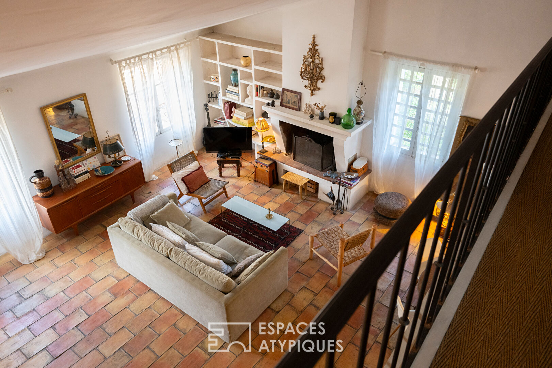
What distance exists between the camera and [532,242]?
1424 mm

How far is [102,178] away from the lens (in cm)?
608

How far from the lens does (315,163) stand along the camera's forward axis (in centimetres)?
643

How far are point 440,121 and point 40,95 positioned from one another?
5.56 metres

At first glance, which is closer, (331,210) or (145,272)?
(145,272)

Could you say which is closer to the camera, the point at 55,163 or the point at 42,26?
the point at 42,26

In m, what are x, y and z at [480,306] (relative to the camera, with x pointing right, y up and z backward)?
(0.63, -0.38, -1.19)

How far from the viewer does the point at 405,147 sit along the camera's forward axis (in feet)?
19.7

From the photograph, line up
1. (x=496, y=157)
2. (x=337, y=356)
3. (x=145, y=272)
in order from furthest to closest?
(x=145, y=272) → (x=337, y=356) → (x=496, y=157)

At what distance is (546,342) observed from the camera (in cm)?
104

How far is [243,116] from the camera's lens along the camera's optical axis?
752 cm

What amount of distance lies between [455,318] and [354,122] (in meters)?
4.79

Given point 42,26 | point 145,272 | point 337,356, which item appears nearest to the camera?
point 42,26

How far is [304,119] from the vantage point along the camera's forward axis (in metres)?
6.10

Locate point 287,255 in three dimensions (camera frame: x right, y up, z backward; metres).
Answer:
(0.16, -0.95, -5.12)

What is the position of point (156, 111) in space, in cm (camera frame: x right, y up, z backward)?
(-220, 133, -714)

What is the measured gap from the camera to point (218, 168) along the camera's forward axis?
292 inches

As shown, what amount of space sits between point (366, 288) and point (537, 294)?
980 millimetres

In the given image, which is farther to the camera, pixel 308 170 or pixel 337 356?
pixel 308 170

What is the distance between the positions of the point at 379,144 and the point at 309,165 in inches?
47.2

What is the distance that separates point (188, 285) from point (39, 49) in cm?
316

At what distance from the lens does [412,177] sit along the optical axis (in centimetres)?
615

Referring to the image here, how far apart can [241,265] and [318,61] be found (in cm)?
319
